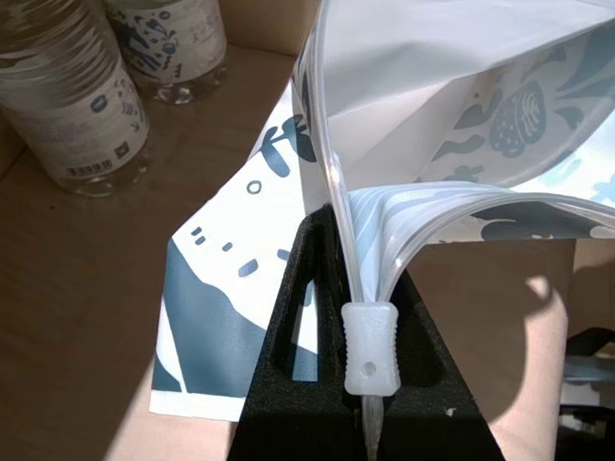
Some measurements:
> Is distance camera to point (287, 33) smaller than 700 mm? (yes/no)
Yes
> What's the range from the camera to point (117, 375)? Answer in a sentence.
Its depth is about 263 mm.
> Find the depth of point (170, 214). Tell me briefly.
Somewhere near 313 mm.
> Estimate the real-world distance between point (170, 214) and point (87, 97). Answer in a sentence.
It comes to 84 mm.
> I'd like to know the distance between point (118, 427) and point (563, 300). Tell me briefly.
245 mm or so.
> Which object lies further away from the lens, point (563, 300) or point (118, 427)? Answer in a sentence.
Point (563, 300) is further.
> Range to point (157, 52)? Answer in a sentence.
It's roughly 317 mm from the lens.
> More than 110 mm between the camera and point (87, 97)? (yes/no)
Yes
